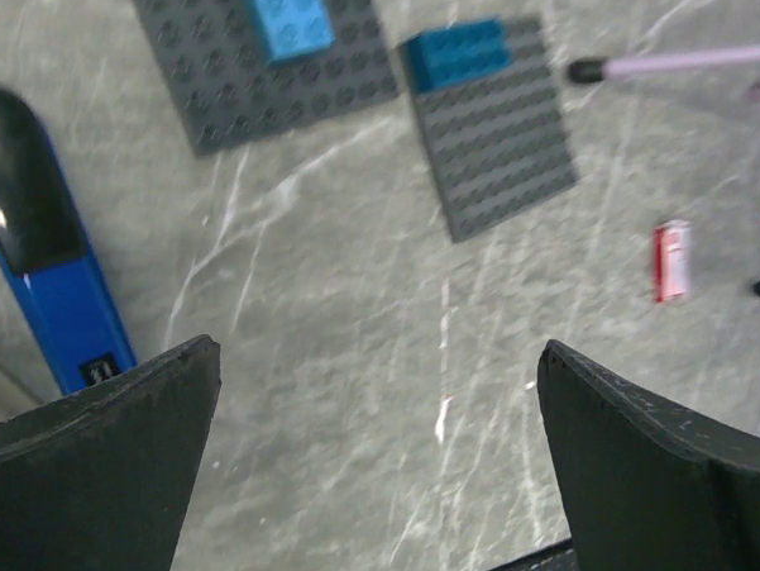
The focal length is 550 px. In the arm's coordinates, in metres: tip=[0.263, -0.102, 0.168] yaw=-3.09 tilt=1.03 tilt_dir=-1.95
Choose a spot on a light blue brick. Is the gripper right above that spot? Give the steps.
Light blue brick: pixel (287, 6)
Spot straight below the gripper: (210, 316)
Error right in the picture ≈ 0.022 m
Error up in the picture ≈ 0.149 m
Picture right, in the arm's axes = (cos(yaw), sin(yaw)) = (cos(-3.09), sin(-3.09)) = (-0.999, -0.052)
Picture up, in the arm's axes = (-sin(yaw), cos(yaw)) = (0.052, -0.999)
Move = error right · picture right + error up · picture up = 0.022 · (-0.999, -0.052) + 0.149 · (0.052, -0.999) = (-0.014, -0.150) m
New position = tip + move = (0.263, -0.102) + (-0.014, -0.150) = (0.249, -0.252) m
Length of the move = √((-0.014)² + (-0.150)²) = 0.151 m
Lined up (within 0.02 m)? 0.151 ≥ 0.02, so no
